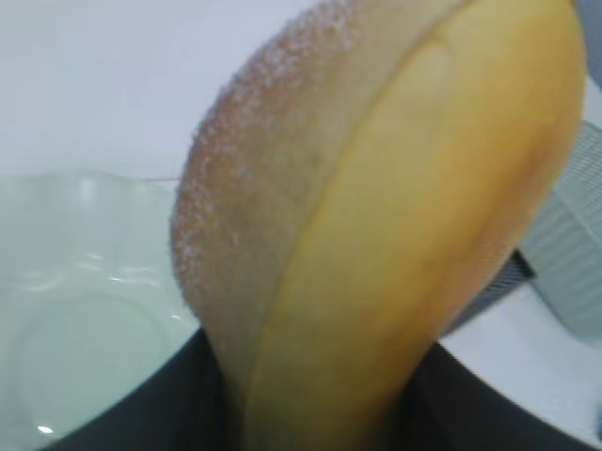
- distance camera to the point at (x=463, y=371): 8 centimetres
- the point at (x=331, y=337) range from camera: 7 centimetres
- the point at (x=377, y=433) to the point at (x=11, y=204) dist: 27 centimetres
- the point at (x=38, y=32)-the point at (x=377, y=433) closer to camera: The point at (x=377, y=433)
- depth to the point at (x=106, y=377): 28 centimetres
